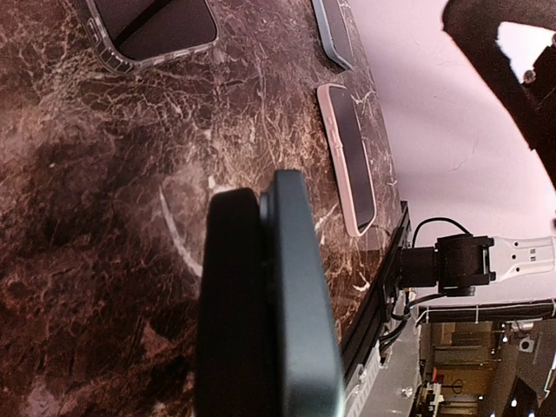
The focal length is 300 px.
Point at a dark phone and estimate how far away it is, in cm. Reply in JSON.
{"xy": [340, 97], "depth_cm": 27.4}
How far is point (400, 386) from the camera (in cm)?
47.2
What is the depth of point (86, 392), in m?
0.078
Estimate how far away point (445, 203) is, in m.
0.555
